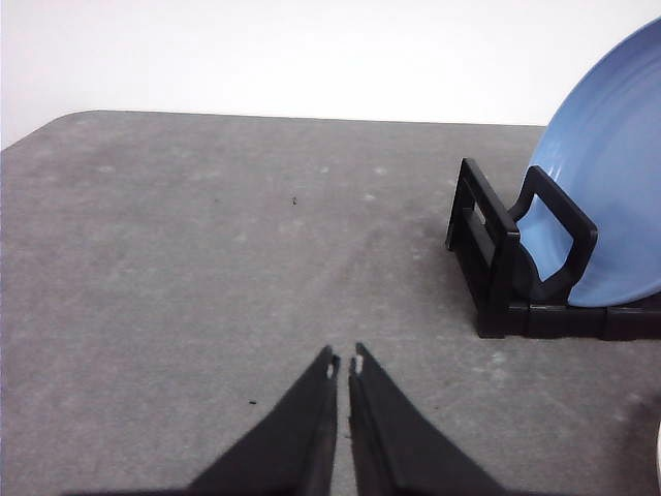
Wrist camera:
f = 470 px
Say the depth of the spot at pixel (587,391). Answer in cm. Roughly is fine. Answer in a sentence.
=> Relative to the camera, the spot at pixel (587,391) sits at a depth of 28 cm.
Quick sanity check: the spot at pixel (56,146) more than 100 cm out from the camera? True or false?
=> False
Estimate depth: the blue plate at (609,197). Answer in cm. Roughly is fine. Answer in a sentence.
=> Looking through the camera, the blue plate at (609,197) is about 34 cm away.
